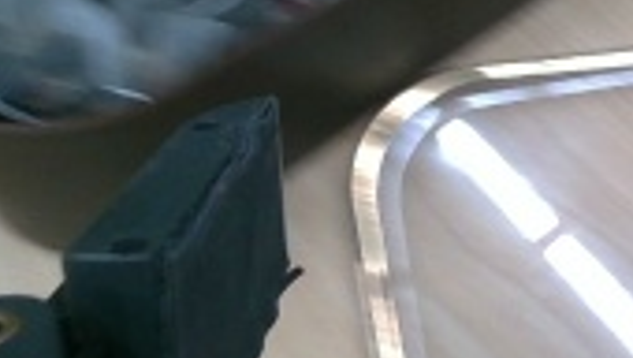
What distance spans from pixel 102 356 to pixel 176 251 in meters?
0.01

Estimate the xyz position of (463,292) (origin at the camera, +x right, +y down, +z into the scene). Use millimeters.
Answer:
(38, 29, 210)

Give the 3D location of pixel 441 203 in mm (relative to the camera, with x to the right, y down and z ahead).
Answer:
(35, 7, 221)

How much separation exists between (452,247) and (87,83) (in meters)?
0.10

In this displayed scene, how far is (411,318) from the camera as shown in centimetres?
20.7

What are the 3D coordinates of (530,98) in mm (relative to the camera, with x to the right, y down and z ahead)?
(64, -24, 236)

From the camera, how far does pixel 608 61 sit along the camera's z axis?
9.48 inches

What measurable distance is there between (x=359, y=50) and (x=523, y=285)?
0.243 ft

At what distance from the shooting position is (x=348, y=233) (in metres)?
0.22

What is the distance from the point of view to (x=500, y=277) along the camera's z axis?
8.30 inches

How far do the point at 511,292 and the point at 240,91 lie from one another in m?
0.09

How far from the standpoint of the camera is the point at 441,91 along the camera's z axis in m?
0.24

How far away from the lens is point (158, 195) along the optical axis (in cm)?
8.0

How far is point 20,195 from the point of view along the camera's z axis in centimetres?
19.0

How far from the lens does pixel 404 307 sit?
0.685ft

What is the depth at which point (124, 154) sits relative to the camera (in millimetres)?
176
